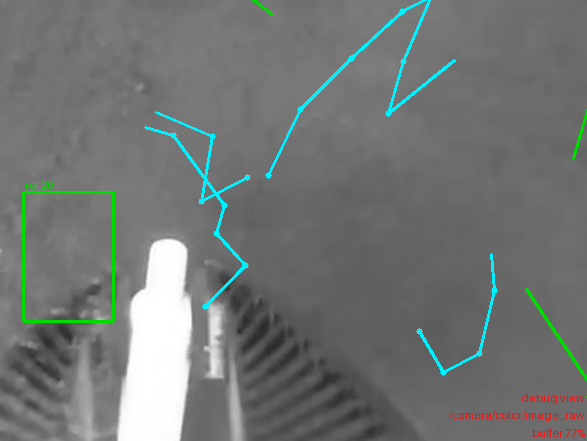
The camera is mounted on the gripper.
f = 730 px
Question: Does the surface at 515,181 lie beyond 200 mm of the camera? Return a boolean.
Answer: false

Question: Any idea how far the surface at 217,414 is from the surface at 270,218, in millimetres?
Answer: It's about 43 mm.

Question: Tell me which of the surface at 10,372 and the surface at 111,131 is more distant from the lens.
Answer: The surface at 111,131 is the farther one.

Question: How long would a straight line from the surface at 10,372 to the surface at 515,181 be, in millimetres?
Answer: The distance is about 101 mm.

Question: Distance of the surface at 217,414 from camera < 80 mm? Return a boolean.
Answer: false

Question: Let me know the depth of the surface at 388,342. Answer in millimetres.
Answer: Its depth is about 155 mm.

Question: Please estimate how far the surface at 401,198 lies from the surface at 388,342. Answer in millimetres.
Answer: That's roughly 31 mm.

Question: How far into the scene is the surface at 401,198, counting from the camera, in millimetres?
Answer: The surface at 401,198 sits about 145 mm away.

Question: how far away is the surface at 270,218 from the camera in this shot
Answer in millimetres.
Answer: Roughly 140 mm.

